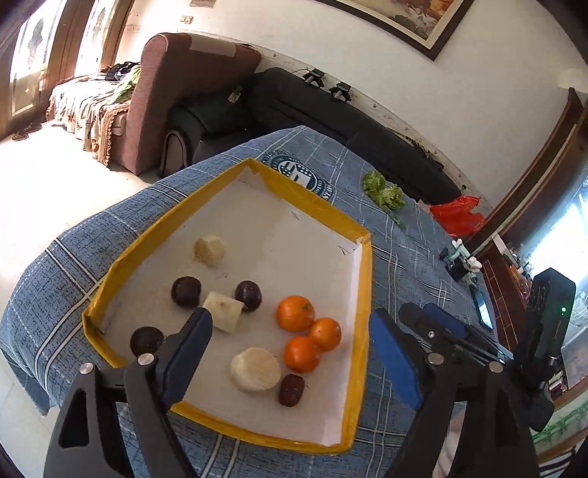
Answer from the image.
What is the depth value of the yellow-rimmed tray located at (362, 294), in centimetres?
27.1 centimetres.

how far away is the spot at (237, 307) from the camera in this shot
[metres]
0.178 metres.

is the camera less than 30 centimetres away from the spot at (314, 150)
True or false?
False.

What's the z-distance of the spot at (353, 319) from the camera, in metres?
0.263 metres.

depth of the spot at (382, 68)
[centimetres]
127.0 centimetres.

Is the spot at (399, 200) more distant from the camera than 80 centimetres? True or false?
False.

